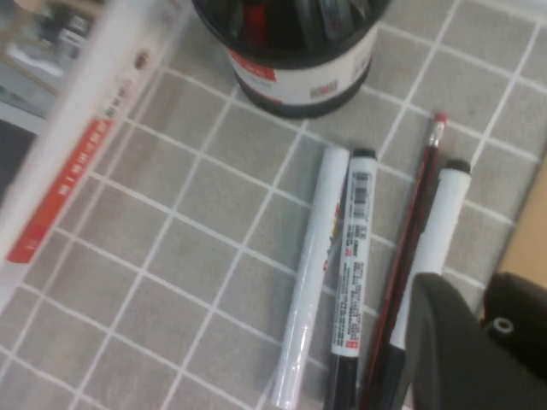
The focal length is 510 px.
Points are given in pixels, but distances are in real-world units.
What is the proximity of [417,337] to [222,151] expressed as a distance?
0.219 metres

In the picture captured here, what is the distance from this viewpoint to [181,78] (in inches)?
12.45

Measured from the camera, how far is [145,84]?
0.319 metres

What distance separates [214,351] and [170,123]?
0.452 feet

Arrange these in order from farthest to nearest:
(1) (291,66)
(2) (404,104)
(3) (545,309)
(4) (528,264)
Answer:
1. (2) (404,104)
2. (4) (528,264)
3. (1) (291,66)
4. (3) (545,309)

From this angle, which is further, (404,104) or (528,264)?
(404,104)

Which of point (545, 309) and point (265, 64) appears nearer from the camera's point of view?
point (545, 309)

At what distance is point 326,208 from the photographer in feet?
0.928

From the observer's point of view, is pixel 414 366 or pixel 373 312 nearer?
pixel 414 366

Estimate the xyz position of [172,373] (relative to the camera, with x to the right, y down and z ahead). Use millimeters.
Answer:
(-54, 93, 296)

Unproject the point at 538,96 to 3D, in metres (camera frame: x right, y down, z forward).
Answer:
(0.151, -0.064, 0.290)

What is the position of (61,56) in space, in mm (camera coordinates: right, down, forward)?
(-114, -86, 290)

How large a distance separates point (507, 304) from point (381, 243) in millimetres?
185

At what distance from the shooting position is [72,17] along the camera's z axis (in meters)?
0.292

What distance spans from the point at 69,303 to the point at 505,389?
11.26 inches

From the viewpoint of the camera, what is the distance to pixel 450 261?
0.285 m

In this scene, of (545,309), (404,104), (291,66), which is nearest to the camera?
(545,309)

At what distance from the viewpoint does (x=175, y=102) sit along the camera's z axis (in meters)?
0.315

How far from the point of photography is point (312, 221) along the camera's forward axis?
286 mm

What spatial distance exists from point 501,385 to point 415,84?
25.9 centimetres

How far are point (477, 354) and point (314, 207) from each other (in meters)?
0.214

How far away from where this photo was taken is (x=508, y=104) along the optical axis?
0.292 m

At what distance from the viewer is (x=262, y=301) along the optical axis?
29.4cm
